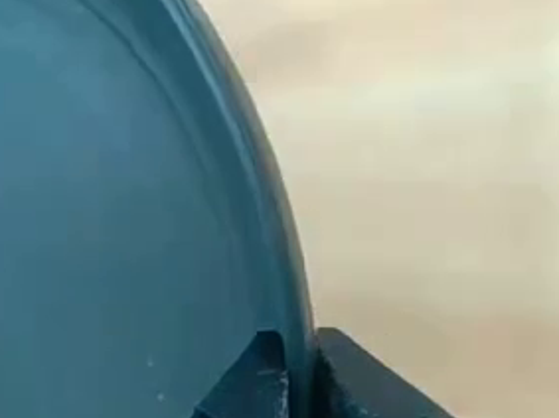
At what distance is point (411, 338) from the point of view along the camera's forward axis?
307mm

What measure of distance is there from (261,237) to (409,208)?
21.9 cm

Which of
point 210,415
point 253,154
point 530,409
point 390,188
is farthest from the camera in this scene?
point 390,188

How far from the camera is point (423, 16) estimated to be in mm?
322

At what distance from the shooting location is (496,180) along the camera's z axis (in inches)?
11.65

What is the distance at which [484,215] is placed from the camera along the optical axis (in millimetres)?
297

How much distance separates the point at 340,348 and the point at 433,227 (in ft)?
0.727

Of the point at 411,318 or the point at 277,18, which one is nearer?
the point at 411,318

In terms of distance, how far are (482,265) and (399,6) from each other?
13.4cm

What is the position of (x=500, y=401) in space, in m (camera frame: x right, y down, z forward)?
(0.098, 0.085, 0.284)

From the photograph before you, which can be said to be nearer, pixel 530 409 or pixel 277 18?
pixel 530 409

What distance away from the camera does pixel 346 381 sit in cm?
8.2

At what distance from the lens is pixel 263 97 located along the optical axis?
0.364m

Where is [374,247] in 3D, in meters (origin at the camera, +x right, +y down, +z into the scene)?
(0.047, 0.020, 0.322)

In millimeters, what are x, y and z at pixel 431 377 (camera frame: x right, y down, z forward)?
(71, 80, 301)

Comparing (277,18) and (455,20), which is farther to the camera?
(277,18)

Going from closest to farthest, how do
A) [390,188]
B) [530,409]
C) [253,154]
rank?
[253,154], [530,409], [390,188]

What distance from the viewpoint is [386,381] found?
8.3cm

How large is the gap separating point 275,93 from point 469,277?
14.5cm

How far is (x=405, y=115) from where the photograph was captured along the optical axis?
321 millimetres

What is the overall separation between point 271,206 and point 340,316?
231mm

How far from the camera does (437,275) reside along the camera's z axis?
0.999 ft

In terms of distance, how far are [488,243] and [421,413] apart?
9.19 inches
